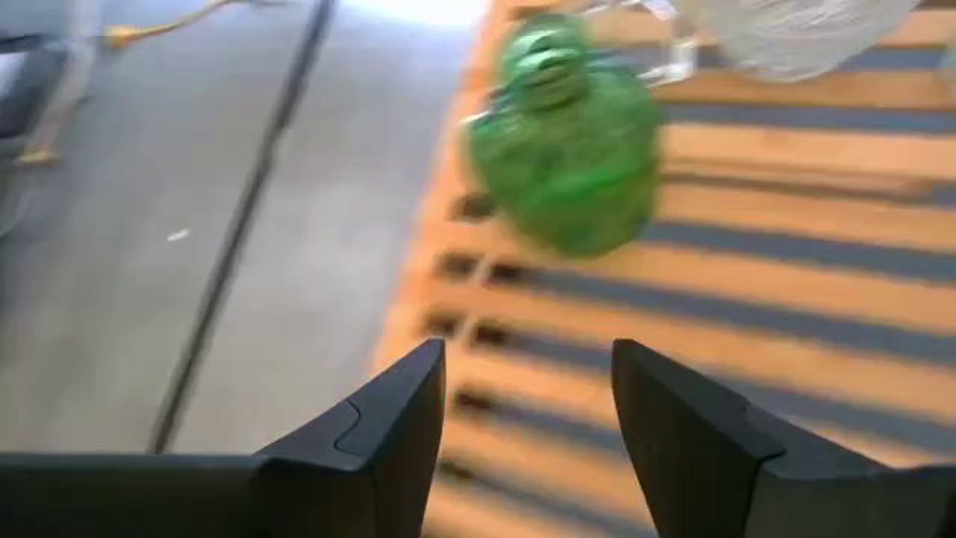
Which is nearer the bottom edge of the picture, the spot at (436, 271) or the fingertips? the fingertips
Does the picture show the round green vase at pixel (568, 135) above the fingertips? yep
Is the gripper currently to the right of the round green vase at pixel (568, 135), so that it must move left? nope
